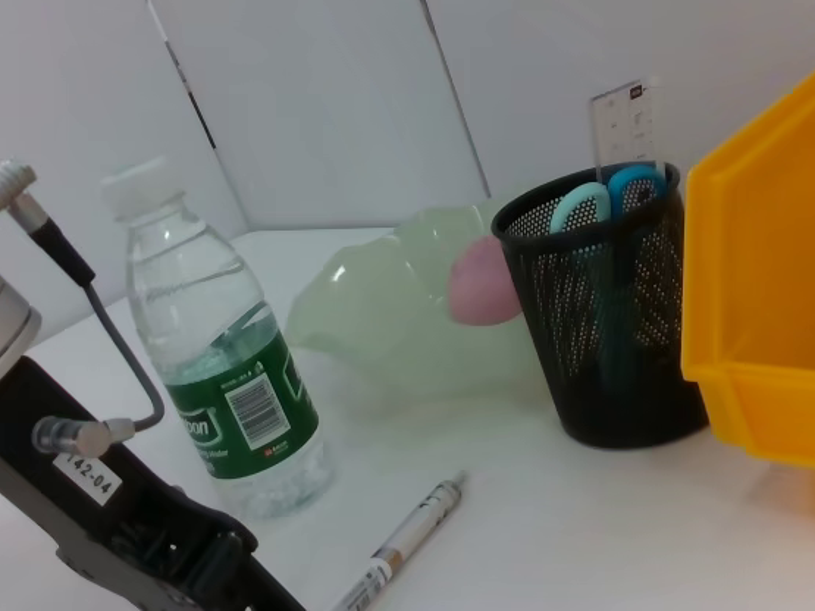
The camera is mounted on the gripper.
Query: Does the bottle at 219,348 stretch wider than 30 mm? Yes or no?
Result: Yes.
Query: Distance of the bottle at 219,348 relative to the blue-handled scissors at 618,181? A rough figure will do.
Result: The segment joining the blue-handled scissors at 618,181 and the bottle at 219,348 has a length of 191 mm.
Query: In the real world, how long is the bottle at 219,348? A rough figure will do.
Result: At its longest, the bottle at 219,348 measures roughly 175 mm.
